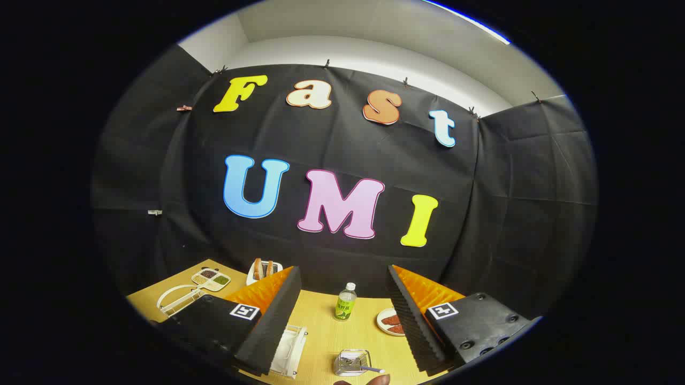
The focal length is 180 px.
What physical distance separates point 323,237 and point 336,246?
0.247ft

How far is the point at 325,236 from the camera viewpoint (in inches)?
29.79

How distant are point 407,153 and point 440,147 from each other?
0.710 ft

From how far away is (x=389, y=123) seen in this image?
0.772 m

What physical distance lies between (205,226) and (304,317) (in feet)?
2.342

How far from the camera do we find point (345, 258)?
30.24 inches

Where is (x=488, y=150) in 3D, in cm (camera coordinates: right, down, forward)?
(89.0, -35.5, 79.7)

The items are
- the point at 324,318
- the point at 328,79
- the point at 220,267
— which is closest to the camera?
the point at 324,318

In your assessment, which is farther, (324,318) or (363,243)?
(363,243)

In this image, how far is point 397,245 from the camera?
79.5 centimetres

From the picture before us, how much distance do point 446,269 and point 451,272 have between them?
43 millimetres

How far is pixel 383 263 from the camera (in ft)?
2.589

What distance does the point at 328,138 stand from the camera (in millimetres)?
745

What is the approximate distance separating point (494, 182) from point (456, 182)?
0.907ft

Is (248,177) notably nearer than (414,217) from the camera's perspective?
Yes

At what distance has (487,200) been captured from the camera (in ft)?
2.560

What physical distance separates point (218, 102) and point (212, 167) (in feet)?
1.604

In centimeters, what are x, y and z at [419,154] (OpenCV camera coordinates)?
(36.0, -25.8, 79.4)

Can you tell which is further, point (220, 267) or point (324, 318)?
point (220, 267)

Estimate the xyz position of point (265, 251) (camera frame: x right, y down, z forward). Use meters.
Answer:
(-0.385, 0.282, 0.732)

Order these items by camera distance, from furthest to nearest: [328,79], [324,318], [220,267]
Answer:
[328,79]
[220,267]
[324,318]

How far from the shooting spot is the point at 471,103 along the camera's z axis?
83.6 centimetres

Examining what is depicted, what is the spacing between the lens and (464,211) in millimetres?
842
